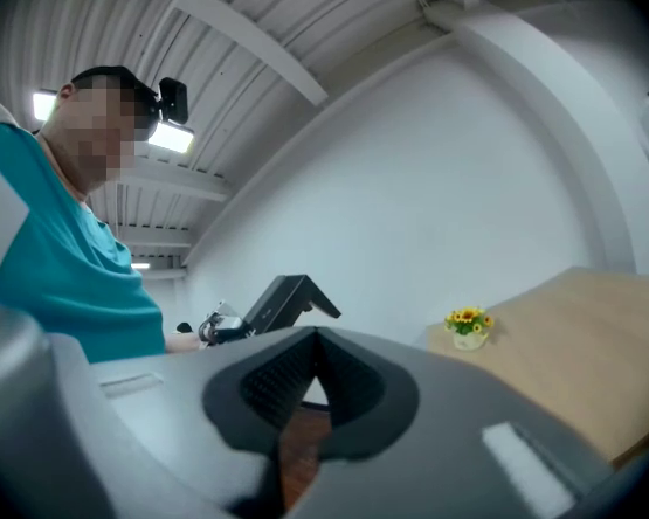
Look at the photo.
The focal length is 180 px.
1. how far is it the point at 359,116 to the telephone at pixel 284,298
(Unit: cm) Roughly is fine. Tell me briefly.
~138 centimetres
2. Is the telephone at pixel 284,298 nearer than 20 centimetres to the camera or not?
no
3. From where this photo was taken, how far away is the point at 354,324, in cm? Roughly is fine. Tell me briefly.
122 centimetres.
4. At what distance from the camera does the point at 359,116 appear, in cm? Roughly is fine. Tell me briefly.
Depth: 105 centimetres.
